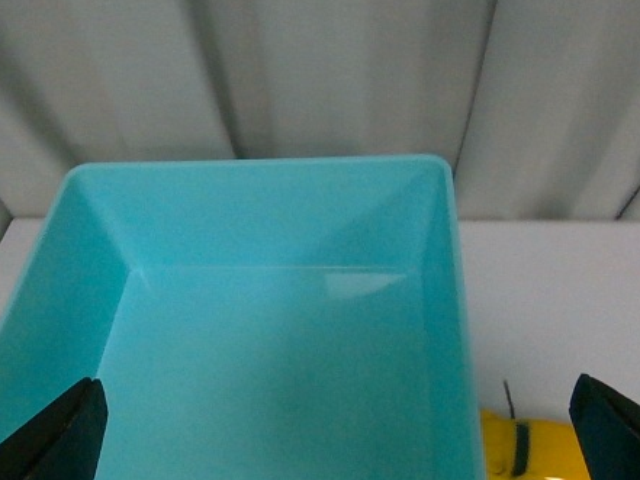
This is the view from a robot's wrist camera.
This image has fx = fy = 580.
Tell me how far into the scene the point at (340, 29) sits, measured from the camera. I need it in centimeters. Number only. 31.0
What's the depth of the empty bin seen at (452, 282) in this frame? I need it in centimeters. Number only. 30.2
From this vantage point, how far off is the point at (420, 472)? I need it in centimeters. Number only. 32.8
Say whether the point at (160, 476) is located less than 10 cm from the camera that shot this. No.
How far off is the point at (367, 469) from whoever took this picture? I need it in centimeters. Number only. 33.0
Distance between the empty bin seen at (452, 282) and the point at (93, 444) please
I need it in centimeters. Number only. 23.6
